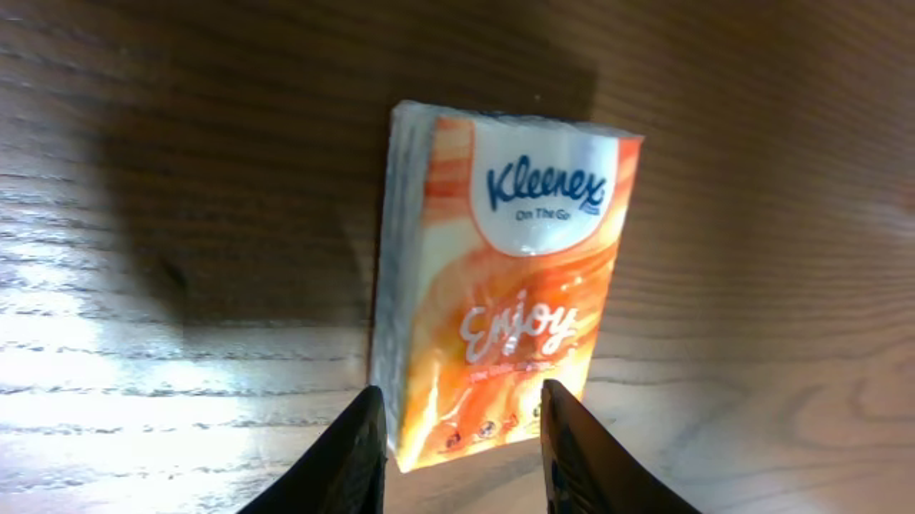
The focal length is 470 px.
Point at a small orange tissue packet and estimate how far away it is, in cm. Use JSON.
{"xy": [509, 184], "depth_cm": 9.0}
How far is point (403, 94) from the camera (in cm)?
9.9
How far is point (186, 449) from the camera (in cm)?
10.3
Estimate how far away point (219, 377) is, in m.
0.10
